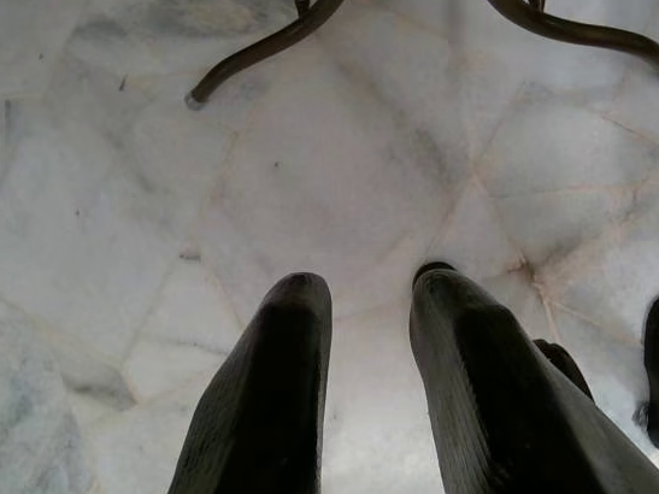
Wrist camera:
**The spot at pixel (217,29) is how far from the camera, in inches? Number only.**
29

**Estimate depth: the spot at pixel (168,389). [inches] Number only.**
29

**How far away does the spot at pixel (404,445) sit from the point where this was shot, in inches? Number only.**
26

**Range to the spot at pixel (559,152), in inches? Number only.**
25

